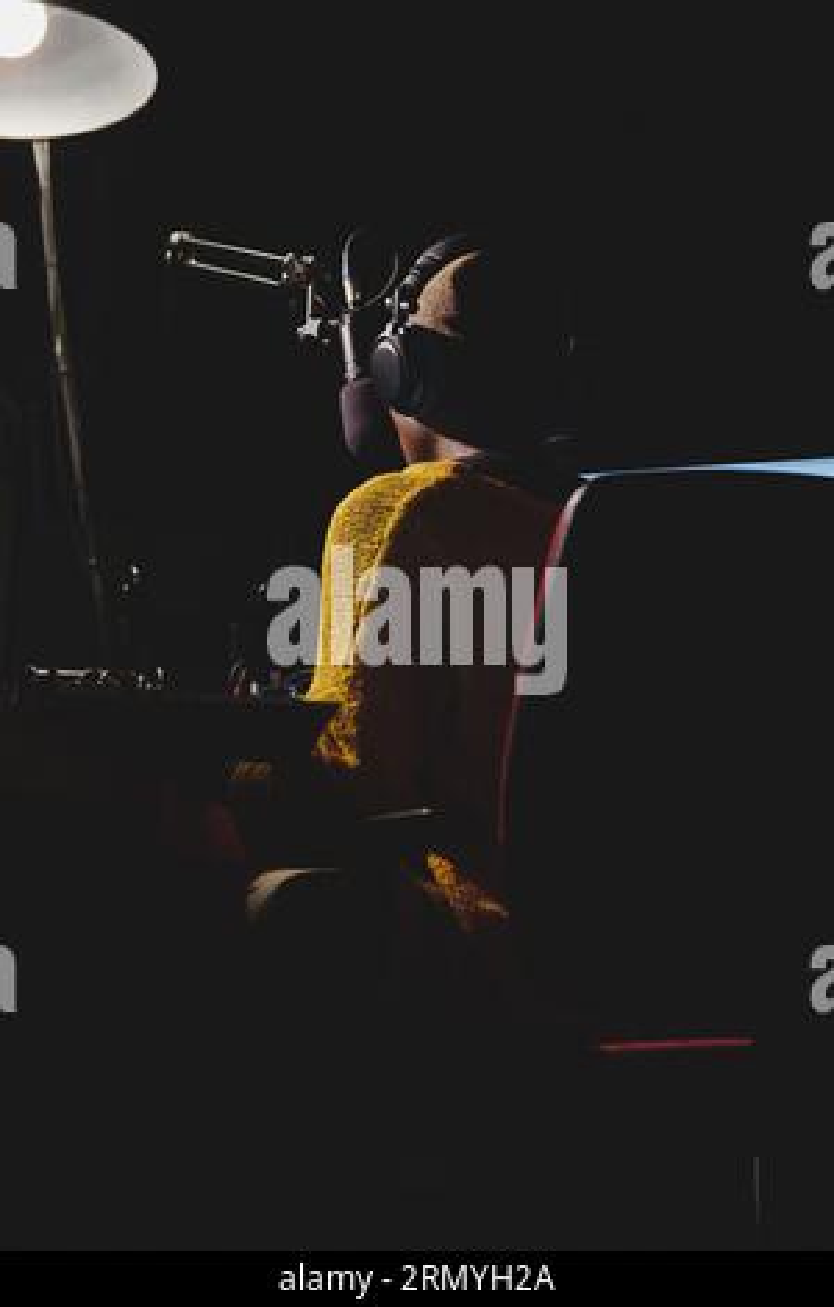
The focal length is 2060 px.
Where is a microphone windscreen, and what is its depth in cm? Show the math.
Location: (368, 426)
Edges: (351, 382), (387, 471)
Apparent span = √((387 - 351)² + (471 - 382)²) = 96 px
Physical span ≈ 12.1 cm
Depth = focal length × physical span / apparent span = 2060 × 12.1 / 96 = 259.6 cm
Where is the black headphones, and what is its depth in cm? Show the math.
Location: (415, 348)
Edges: (407, 415), (437, 243)
Apparent span = √((437 - 407)² + (415 - 243)²) = 175 px
Physical span ≈ 19.3 cm
Depth = focal length × physical span / apparent span = 2060 × 19.3 / 175 = 227.2 cm
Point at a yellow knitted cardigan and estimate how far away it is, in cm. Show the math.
Location: (421, 702)
Edges: (426, 463), (460, 924)
Apparent span = √((460 - 426)² + (924 - 463)²) = 462 px
Physical span ≈ 46.3 cm
Depth = focal length × physical span / apparent span = 2060 × 46.3 / 462 = 206.4 cm
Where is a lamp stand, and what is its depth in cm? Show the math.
Location: (68, 399)
Edges: (34, 143), (107, 660)
Apparent span = √((107 - 34)² + (660 - 143)²) = 522 px
Physical span ≈ 66.1 cm
Depth = focal length × physical span / apparent span = 2060 × 66.1 / 522 = 260.9 cm
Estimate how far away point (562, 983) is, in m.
1.855
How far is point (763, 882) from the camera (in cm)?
187.1
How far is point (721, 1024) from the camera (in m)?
1.860
